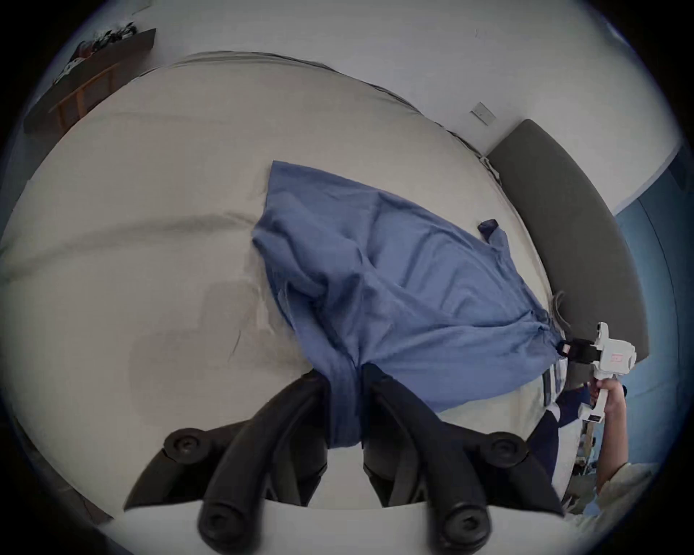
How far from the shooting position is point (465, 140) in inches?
39.61

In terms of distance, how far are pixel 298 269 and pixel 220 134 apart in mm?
290

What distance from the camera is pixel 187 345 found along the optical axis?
0.139 m

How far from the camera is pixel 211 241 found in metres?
0.183

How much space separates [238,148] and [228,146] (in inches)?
0.65

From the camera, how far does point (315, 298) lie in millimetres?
185

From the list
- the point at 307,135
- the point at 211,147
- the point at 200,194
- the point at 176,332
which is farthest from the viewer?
the point at 307,135

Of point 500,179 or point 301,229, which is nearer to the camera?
point 301,229

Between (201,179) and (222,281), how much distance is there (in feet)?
0.500

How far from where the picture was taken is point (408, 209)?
0.320 meters

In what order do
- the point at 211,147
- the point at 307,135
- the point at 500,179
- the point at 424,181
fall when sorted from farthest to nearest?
the point at 500,179
the point at 424,181
the point at 307,135
the point at 211,147

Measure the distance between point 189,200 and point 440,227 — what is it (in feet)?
1.266

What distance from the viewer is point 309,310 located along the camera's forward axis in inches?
7.15

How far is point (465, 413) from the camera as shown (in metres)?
0.223

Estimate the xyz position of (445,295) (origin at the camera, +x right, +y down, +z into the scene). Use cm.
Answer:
(14.3, 2.4, 27.6)

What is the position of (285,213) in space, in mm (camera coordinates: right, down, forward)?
(-71, -74, 220)

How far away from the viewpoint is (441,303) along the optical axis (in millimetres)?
264

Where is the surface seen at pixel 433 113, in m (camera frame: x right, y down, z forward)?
(0.514, -0.980, 0.887)

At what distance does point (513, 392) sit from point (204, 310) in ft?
1.724

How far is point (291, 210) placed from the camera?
22.6 cm

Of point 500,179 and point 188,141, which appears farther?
point 500,179

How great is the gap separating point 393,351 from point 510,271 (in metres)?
0.438

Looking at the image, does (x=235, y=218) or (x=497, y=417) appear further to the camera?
(x=497, y=417)
